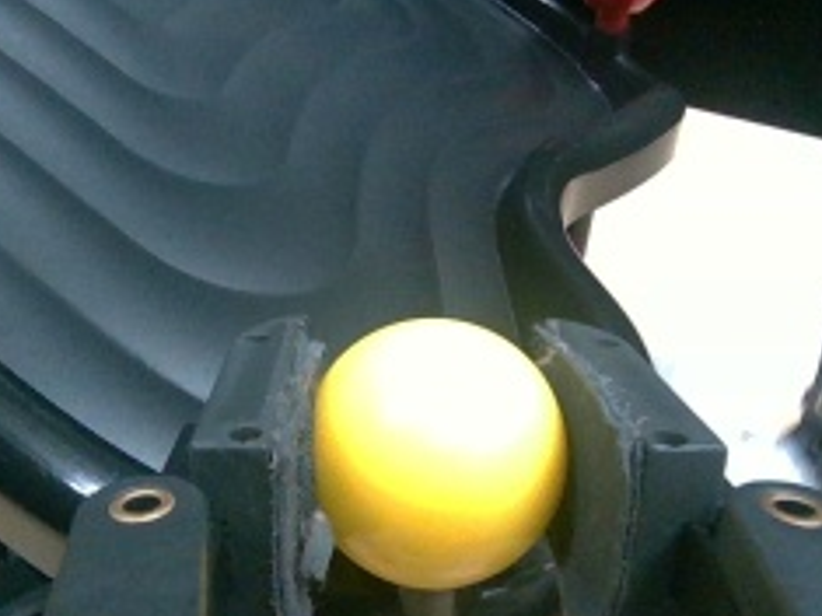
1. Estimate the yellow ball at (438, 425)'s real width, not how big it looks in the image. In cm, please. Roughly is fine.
about 3 cm
